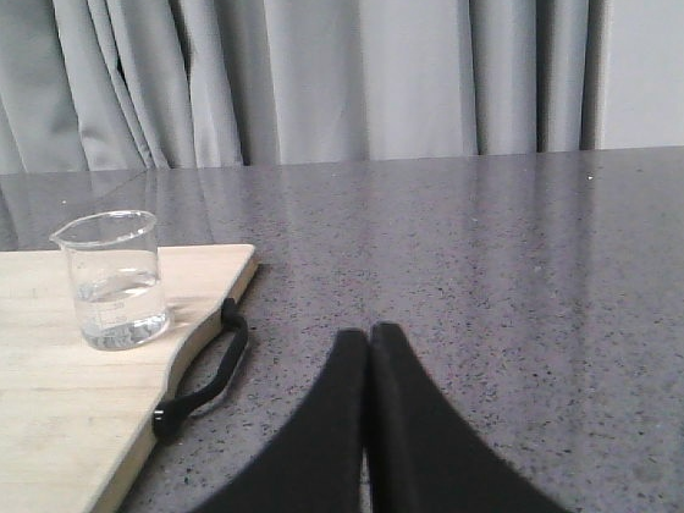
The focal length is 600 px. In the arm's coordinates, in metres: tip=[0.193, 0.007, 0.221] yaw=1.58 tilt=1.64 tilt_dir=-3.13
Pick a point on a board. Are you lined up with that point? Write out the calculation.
Board: at (64, 417)
Where the gripper would land if lowered straight down: below the image
Offset right in the image ≈ -0.142 m
Offset up in the image ≈ 0.118 m
Image right, in the arm's axes = (cos(yaw), sin(yaw)) = (cos(1.58), sin(1.58)) = (-0.009, 1.000)
Image up, in the arm's axes = (-sin(yaw), cos(yaw)) = (-1.000, -0.009)
Move = offset right × image right + offset up × image up = -0.142 × (-0.009, 1.000) + 0.118 × (-1.000, -0.009) = (-0.117, -0.143) m
Target = tip + move = (0.193, 0.007) + (-0.117, -0.143) = (0.076, -0.136) m
Distance to move = √((-0.117)² + (-0.143)²) = 0.185 m
Lined up (within 0.02 m)? 0.185 ≥ 0.02, so no
